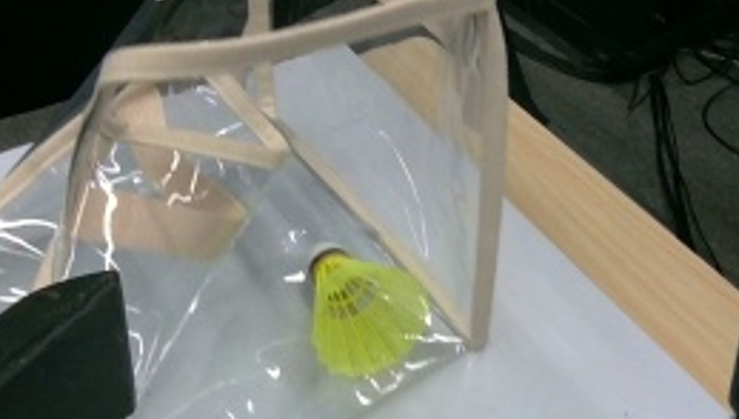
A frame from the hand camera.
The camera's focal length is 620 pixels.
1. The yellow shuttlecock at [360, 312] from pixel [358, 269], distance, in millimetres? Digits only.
23
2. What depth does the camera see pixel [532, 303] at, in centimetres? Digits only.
37.0
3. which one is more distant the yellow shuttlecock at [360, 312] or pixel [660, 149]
pixel [660, 149]
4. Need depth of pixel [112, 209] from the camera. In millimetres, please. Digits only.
280
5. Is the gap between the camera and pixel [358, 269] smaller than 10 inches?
no
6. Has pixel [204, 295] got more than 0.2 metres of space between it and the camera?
yes
